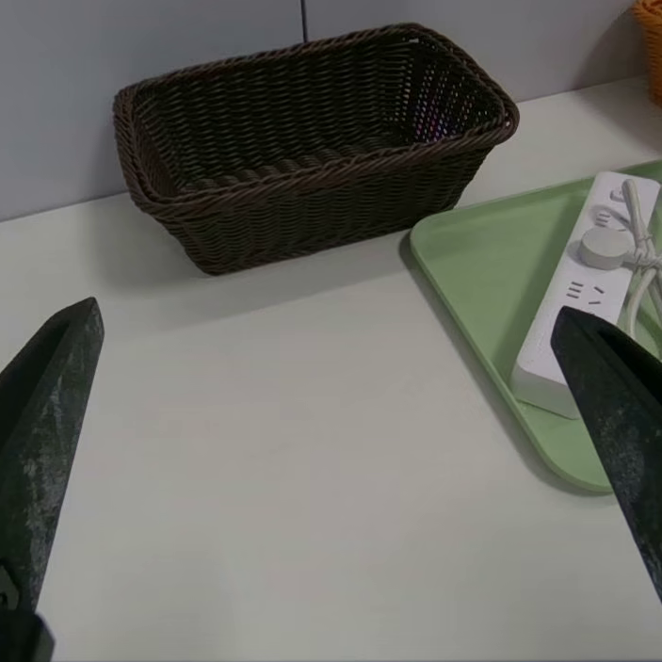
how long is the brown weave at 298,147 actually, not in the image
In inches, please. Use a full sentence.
Judging from the image, the brown weave at 298,147 is about 11.5 inches long.

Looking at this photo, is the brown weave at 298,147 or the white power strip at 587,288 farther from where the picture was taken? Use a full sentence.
Out of the brown weave at 298,147 and the white power strip at 587,288, the one further from the camera is the brown weave.

